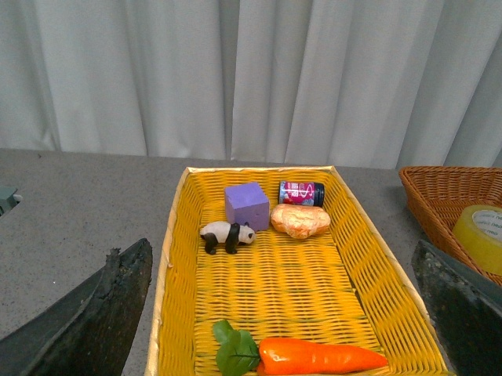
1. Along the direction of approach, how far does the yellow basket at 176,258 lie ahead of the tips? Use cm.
around 22.0 centimeters
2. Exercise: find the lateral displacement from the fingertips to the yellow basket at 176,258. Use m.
0.102 meters to the left
